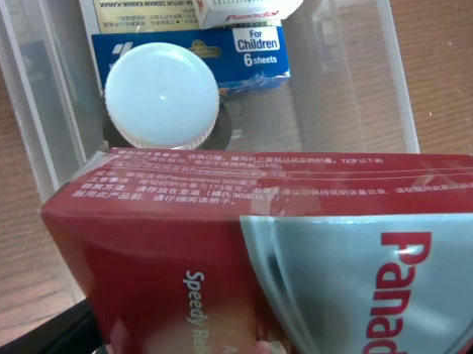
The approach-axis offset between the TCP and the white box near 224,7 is 10.4 cm.
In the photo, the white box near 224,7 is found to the left of the gripper.
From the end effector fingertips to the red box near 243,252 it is 4.8 cm.
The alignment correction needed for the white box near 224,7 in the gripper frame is 2.7 cm to the left and 7.5 cm up.
